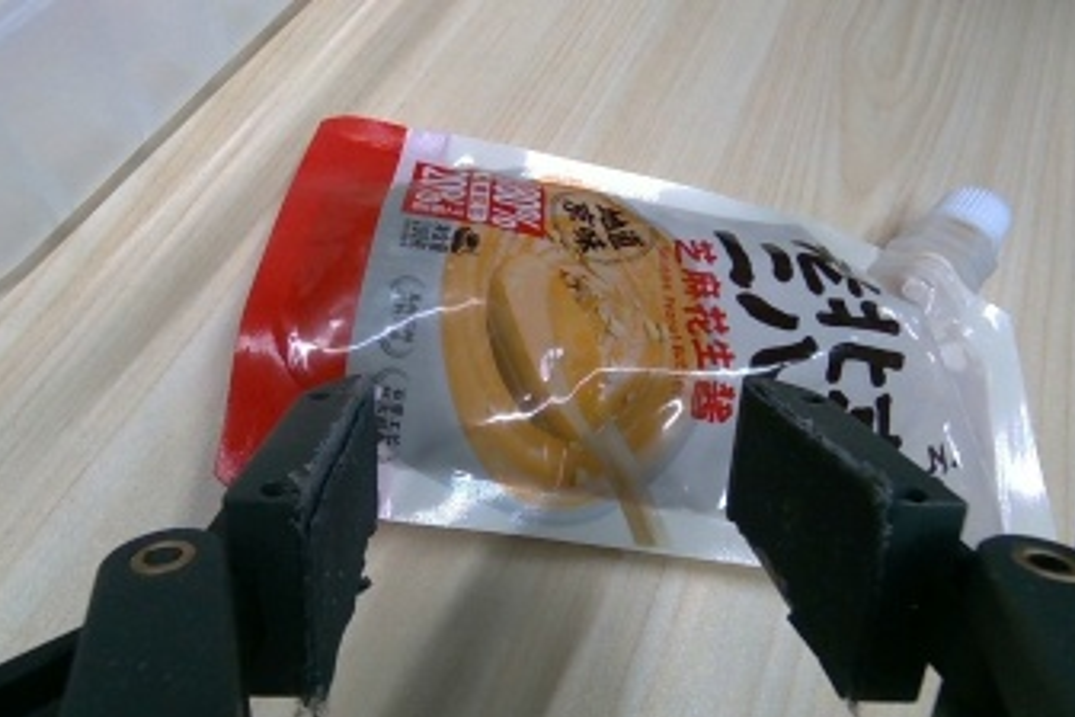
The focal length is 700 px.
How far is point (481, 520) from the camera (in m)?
0.13
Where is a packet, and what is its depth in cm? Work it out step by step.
Position in the image: (555, 296)
Endpoints: (252, 296), (969, 427)
Span in the image = √((969 − 252)² + (427 − 296)²) = 729 px
Actual span ≈ 14.5 cm
Depth = focal length × actual span ÷ span in the image = 700 × 14.5 ÷ 729 = 13.9 cm
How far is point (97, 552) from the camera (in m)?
0.12
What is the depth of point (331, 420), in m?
0.08
